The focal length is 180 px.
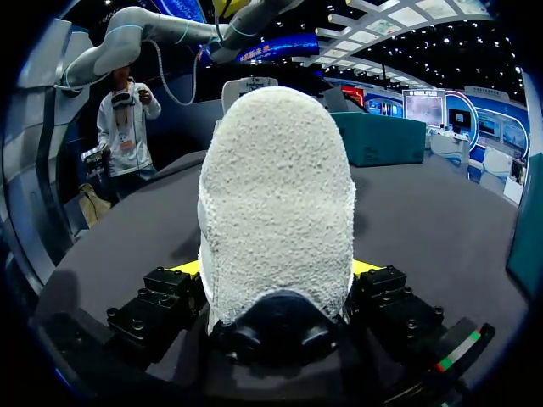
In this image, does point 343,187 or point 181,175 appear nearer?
point 343,187

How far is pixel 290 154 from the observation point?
0.07m

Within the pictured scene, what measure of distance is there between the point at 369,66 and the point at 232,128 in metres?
7.01

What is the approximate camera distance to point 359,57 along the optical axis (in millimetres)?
4132

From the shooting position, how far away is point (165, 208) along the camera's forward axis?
278 mm

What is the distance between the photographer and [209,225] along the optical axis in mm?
67

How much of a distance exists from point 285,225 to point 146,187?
498mm

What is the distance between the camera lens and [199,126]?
7.534ft

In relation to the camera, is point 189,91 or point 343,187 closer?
point 343,187

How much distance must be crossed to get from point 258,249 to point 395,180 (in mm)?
377

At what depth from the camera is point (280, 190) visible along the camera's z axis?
6.6cm

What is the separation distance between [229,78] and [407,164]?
8.512ft

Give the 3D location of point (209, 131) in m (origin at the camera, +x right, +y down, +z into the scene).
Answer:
(-0.948, -0.912, 2.353)

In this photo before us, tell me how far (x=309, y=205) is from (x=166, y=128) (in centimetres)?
282.7

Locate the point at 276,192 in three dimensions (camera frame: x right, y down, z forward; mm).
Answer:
(0, -1, 66)

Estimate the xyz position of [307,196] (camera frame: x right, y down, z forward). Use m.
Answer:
(0.012, 0.000, 0.066)

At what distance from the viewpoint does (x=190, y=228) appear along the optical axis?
21.7cm

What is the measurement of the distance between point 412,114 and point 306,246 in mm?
7206

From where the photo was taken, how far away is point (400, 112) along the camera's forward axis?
4.86 meters

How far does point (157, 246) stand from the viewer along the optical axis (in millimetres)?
180

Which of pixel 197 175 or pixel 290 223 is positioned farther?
pixel 197 175

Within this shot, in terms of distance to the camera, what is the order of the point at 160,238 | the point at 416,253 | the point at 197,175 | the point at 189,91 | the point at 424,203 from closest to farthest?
the point at 416,253, the point at 160,238, the point at 424,203, the point at 197,175, the point at 189,91

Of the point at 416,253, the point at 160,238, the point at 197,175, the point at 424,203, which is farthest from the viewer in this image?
the point at 197,175
